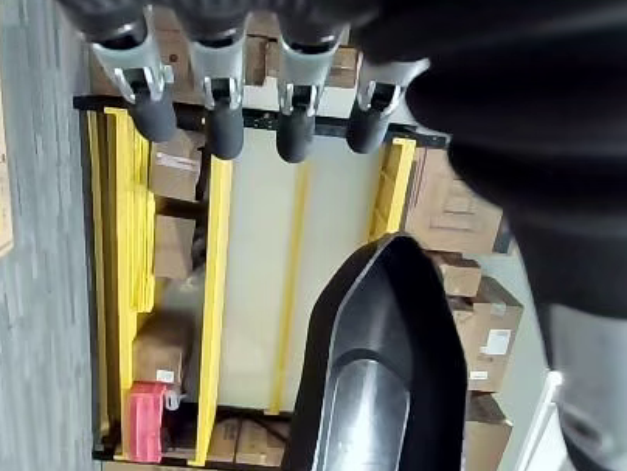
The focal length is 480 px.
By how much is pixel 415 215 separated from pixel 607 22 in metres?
1.888

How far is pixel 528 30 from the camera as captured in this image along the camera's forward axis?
0.056 meters

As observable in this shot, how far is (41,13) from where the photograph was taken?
4.269 feet

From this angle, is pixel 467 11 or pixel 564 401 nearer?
pixel 467 11

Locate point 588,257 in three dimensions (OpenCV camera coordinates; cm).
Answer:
(3.9, 0.3, 7.3)

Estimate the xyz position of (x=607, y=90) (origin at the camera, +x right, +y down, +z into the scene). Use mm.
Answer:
(32, -16, 57)

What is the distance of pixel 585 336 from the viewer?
0.087 meters

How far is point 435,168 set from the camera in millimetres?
1847

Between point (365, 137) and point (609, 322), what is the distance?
0.494 feet

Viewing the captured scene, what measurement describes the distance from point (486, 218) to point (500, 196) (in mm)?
1975

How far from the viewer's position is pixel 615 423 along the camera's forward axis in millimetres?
123

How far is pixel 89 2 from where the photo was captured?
7.7 cm

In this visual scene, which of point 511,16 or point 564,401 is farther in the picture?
point 564,401

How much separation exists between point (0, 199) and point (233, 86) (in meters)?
0.476

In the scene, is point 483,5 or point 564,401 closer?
point 483,5

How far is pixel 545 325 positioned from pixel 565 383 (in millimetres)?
34

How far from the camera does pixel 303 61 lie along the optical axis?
0.133 m

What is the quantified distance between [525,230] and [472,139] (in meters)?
0.018

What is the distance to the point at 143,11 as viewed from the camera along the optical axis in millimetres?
87

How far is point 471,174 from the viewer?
79 mm

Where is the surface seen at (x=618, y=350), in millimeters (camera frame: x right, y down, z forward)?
(51, 19, 85)
